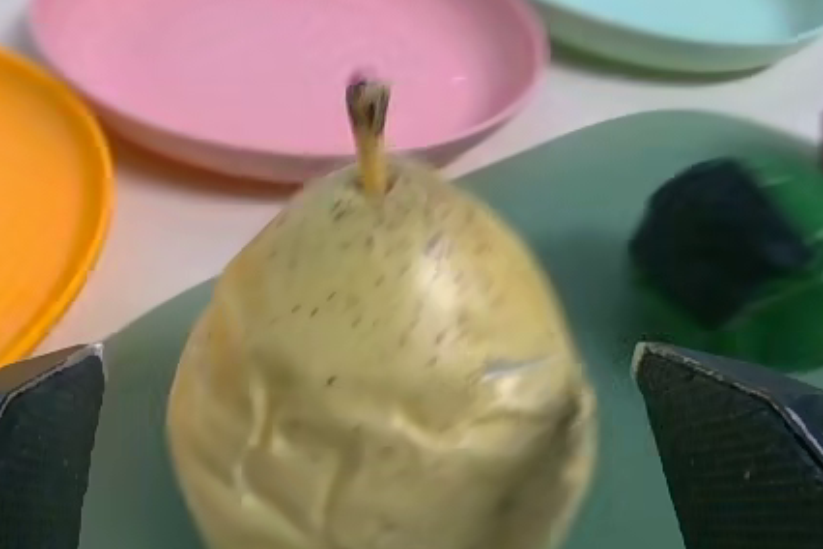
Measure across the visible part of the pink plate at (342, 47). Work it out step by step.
True size: about 18.8 cm
Endpoints: (39, 47), (545, 47)
Size in the image = 545 - 39 = 506 px
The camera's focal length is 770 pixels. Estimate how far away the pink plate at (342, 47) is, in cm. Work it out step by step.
Depth = focal length * true size / size in the image = 770 * 18.8 / 506 = 28.6 cm
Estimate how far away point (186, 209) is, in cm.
24.1
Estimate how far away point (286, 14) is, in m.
0.332
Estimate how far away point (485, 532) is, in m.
0.107
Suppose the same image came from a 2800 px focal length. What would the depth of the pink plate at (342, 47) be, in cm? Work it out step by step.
Depth = focal length * true size / size in the image = 2800 * 18.8 / 506 = 104.0 cm
